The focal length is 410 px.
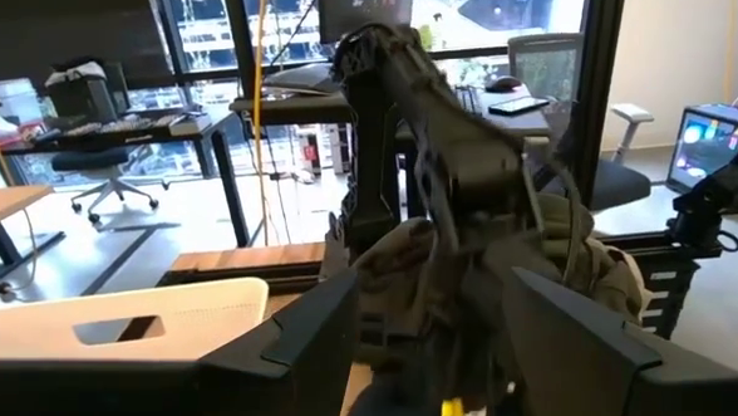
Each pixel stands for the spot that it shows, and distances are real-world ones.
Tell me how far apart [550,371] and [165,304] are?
1.372ft

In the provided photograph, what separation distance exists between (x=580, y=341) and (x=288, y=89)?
53.08 inches

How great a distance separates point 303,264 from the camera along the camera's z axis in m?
0.826

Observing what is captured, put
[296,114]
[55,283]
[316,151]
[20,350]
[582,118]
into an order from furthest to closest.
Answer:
[316,151] → [55,283] → [296,114] → [582,118] → [20,350]

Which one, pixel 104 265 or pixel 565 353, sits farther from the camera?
pixel 104 265

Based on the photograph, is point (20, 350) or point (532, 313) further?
point (20, 350)

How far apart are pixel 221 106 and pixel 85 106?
64.2 cm

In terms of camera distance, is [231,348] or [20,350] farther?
[20,350]

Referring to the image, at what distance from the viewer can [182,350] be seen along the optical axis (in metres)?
0.429

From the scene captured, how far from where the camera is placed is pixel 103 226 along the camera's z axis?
282.3 centimetres

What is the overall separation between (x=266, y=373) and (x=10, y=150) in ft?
7.762

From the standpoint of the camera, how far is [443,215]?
297 mm

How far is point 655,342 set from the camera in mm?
61

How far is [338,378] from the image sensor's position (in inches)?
3.31

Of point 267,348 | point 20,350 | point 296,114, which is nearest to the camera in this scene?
point 267,348

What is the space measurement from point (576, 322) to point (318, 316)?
4.6 centimetres

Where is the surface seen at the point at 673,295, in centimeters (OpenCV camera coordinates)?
(65.6, 18.9, 83.8)

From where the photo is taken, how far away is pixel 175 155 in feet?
11.432

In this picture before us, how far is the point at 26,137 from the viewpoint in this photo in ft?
6.215

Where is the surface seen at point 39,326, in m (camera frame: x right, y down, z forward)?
(-0.325, 0.117, 0.406)

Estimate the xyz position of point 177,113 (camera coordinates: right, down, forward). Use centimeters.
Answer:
(-95.6, -47.0, 207.3)

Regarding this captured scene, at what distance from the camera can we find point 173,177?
353.9 cm

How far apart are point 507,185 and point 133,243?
2.739 metres
